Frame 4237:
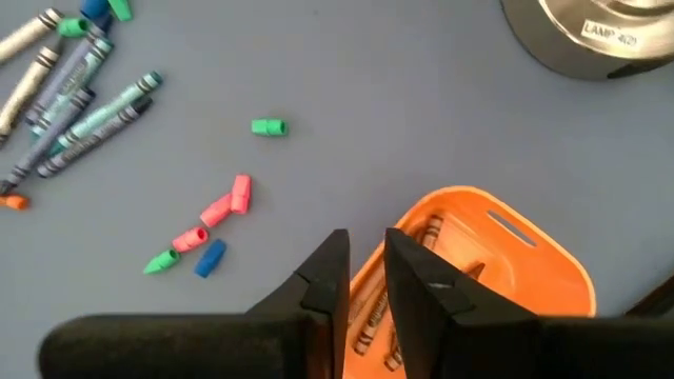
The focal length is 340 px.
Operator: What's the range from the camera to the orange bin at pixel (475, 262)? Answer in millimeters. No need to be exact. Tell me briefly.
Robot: About 223 millimeters from the camera.
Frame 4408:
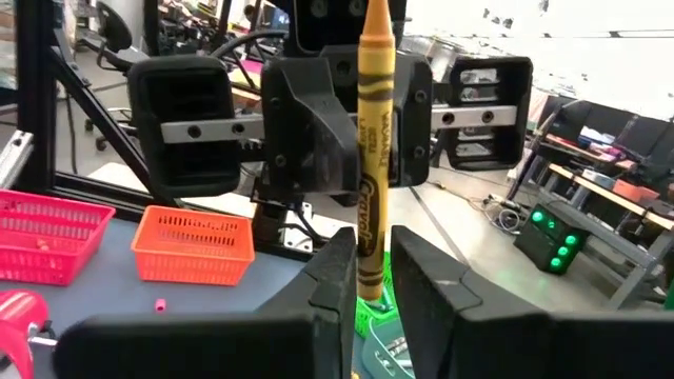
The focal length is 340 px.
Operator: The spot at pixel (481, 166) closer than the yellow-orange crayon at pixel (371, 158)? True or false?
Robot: false
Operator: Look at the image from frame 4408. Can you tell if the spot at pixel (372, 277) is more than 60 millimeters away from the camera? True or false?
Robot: true
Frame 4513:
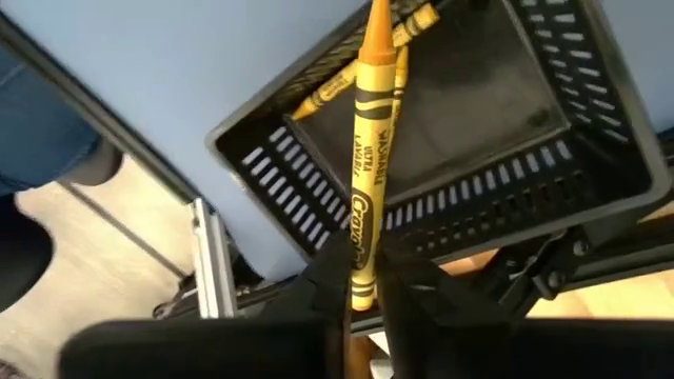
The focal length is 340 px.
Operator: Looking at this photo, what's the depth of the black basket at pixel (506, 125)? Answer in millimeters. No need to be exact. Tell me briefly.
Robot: Close to 172 millimeters.
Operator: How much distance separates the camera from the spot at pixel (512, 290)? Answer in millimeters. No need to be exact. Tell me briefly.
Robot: About 158 millimeters.
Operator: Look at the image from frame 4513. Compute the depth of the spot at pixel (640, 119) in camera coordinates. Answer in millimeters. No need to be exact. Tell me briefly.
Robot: Close to 110 millimeters.
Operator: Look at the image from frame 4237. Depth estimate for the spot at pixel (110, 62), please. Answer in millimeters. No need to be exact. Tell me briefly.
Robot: That's 235 millimeters.
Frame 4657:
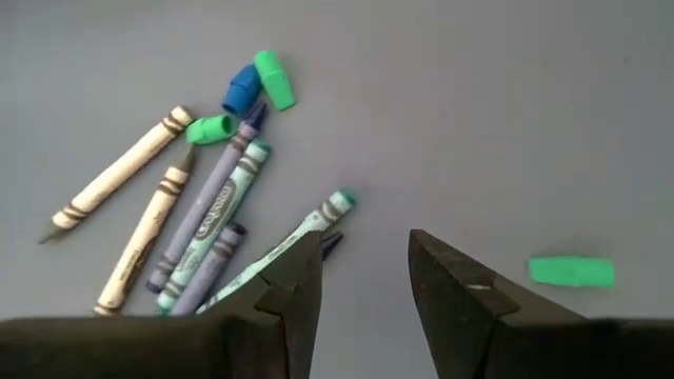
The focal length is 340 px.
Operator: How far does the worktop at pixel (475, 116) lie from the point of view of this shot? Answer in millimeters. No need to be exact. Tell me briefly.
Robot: Maybe 135 millimeters.
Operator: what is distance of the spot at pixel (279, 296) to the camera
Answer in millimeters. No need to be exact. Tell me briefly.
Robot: 64 millimeters or so.
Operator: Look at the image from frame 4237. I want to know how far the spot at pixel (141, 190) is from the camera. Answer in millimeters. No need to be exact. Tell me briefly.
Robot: Close to 234 millimeters.
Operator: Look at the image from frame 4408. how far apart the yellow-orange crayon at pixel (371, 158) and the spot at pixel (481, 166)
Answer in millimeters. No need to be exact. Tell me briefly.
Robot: roughly 114 millimeters
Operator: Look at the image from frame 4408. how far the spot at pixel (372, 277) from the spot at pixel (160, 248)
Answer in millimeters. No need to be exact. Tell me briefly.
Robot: ~481 millimeters
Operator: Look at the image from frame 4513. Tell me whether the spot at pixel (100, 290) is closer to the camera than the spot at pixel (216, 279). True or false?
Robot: false
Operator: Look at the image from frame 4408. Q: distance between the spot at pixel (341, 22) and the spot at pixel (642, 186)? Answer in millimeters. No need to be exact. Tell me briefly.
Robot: Roughly 3572 millimeters.
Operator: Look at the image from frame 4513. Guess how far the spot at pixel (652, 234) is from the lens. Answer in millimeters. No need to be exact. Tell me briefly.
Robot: It's 180 millimeters away.
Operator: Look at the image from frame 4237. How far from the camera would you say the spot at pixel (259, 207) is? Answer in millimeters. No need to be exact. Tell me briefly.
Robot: The depth is 232 millimeters.
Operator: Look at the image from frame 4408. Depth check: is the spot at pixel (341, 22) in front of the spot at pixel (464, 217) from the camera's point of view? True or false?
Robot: true
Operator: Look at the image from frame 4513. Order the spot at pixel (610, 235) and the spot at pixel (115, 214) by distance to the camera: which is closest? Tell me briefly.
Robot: Pretty sure it's the spot at pixel (610, 235).
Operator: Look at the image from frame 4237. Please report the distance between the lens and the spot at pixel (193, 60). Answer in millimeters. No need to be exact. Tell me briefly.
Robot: It's 233 millimeters away.
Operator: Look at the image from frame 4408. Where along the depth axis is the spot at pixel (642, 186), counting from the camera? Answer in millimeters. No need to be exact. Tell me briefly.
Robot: Depth: 2736 millimeters.
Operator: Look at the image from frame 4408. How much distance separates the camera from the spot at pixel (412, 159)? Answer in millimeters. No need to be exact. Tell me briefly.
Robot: I'd say 157 millimeters.
